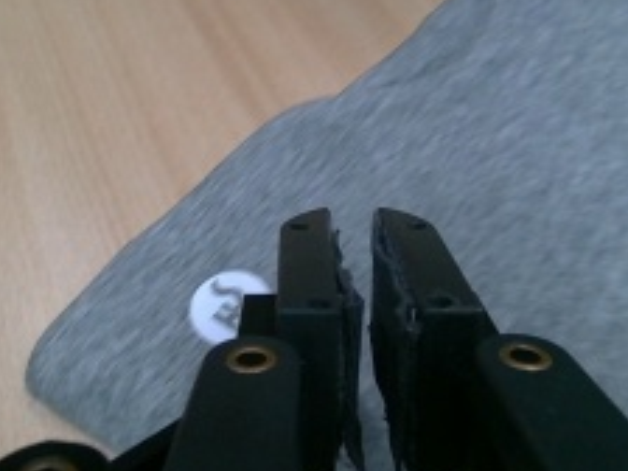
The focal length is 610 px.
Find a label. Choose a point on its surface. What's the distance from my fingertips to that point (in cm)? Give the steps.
Where the fingertips would meet: pixel (349, 253), depth ≈ 11.2 cm
Label: pixel (214, 304), depth ≈ 13.9 cm
Forward = object depth − fingertip depth = 13.9 − 11.2 = 2.7 cm
Right of the fingertips ≈ -2.9 cm
Down from the fingertips ≈ 1.3 cm
Straight-line distance = √(forward² + right² + down²) = √(2.7² + (-2.9)² + 1.3²) = 4.2 cm
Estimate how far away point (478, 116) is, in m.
0.162
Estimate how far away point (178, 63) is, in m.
0.179
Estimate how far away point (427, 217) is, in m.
0.148
